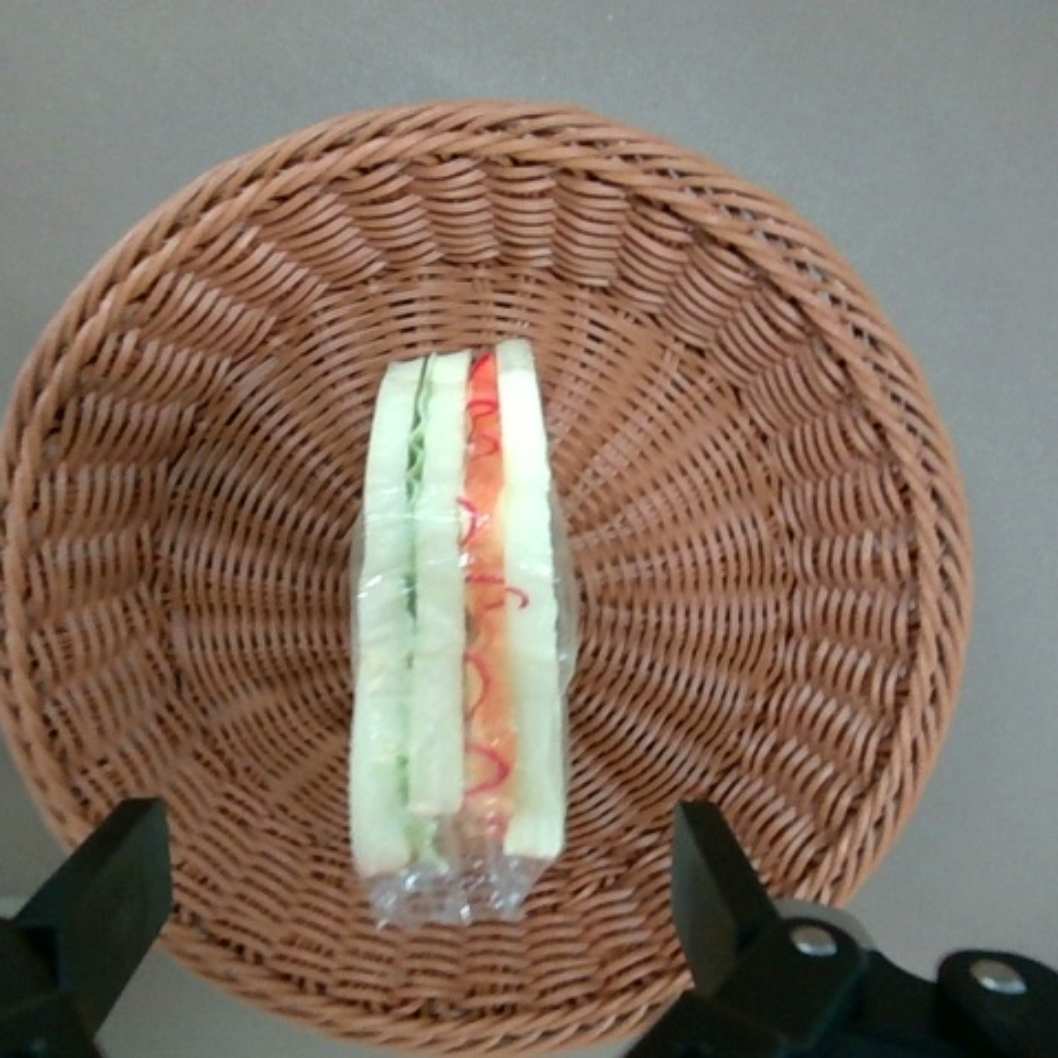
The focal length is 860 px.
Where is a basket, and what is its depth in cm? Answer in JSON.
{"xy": [783, 552], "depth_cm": 29.2}
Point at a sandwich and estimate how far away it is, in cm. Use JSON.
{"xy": [457, 607], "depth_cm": 20.8}
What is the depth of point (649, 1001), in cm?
27.3
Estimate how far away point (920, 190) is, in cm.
27.8
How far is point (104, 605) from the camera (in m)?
0.279
